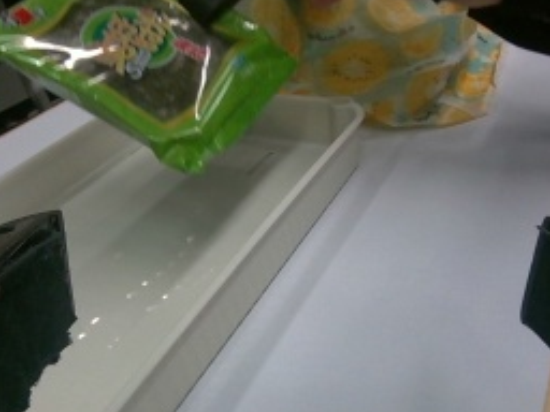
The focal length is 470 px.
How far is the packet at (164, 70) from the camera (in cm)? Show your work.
True size ≈ 14.3 cm
Endpoints: (22, 2), (256, 114)
Size in pixels = sqrt((256 - 22)^2 + (114 - 2)^2) = 259 px
Distance from the camera = focal length * true size / size in pixels = 470 * 14.3 / 259 = 25.9 cm
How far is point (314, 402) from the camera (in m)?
0.189
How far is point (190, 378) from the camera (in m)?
0.200
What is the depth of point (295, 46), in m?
0.336
